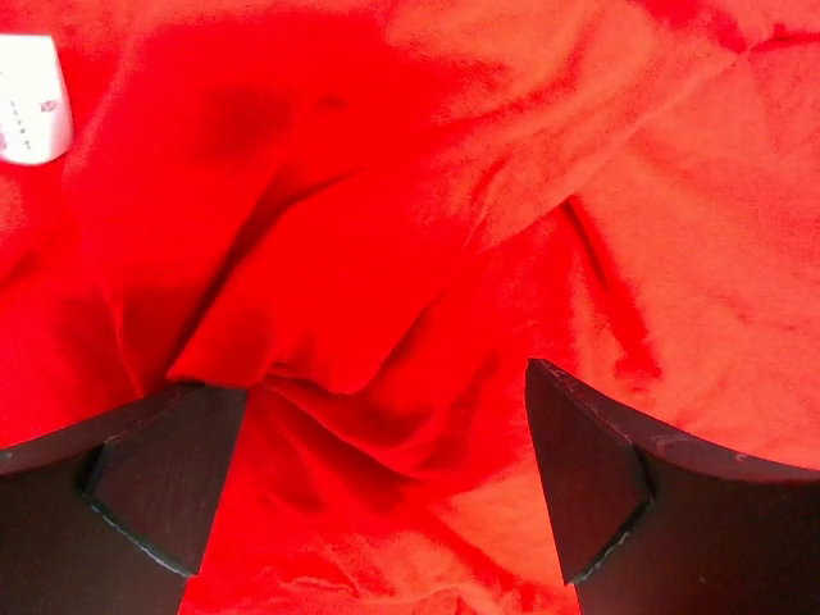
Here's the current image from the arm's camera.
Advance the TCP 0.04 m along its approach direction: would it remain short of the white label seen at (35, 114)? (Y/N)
N.
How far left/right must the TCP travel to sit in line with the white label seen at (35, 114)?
Left: 0.072 m.
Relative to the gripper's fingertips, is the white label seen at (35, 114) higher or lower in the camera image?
Higher.
